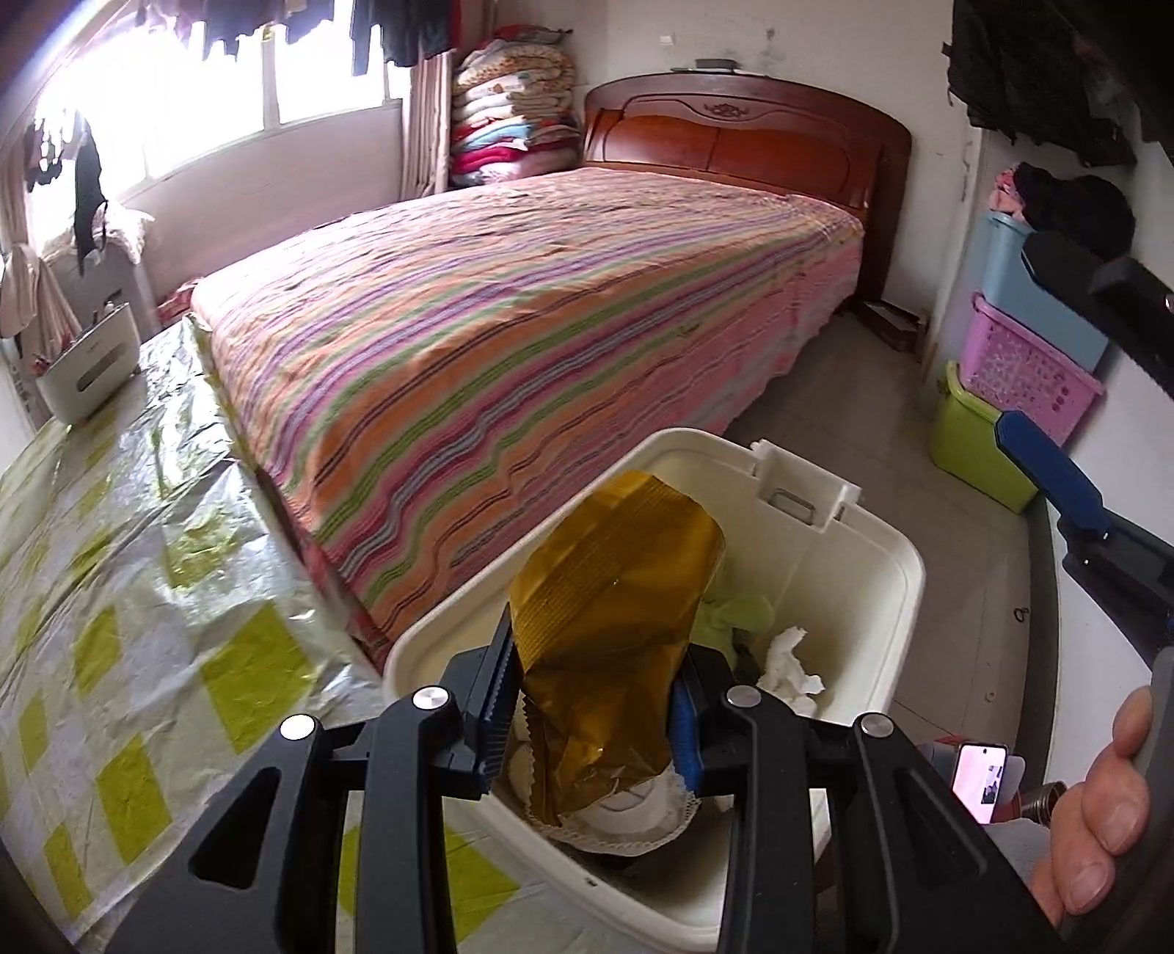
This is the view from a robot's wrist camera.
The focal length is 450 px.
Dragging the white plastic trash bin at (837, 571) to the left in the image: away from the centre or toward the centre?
toward the centre
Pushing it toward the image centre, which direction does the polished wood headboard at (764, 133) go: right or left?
left
